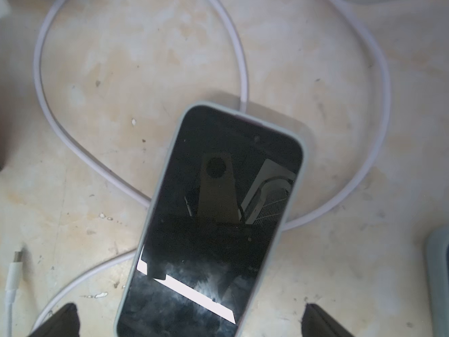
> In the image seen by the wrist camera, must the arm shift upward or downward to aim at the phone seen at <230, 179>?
up
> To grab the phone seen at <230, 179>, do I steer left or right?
right
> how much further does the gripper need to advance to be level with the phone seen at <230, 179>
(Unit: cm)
5.4
